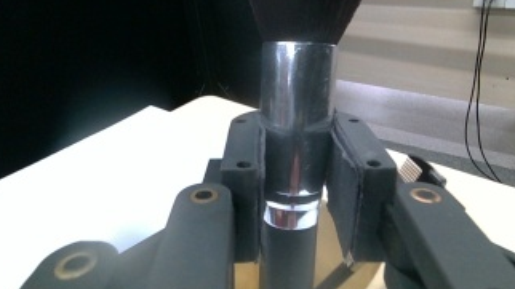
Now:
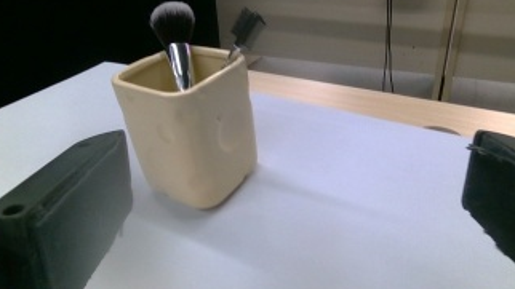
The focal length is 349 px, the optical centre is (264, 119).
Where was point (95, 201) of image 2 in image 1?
on the gripper
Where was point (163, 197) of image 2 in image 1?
out of view
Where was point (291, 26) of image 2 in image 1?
[359, 47]
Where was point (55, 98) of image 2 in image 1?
[88, 160]
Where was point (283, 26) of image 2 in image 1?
[349, 46]
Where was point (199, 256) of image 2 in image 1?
out of view
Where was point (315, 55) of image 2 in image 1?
[384, 80]
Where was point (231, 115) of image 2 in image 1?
out of view
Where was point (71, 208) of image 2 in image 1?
on the gripper
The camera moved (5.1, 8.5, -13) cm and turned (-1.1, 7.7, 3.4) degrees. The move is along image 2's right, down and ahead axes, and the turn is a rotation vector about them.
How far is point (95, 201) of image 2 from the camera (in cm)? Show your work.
Same point in image 1: it moves with the camera, so can't triangulate
Estimated depth ≈ 7.3 cm
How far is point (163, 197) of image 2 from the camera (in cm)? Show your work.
Same point in image 1: out of view, so can't triangulate
Estimated depth ≈ 29.9 cm
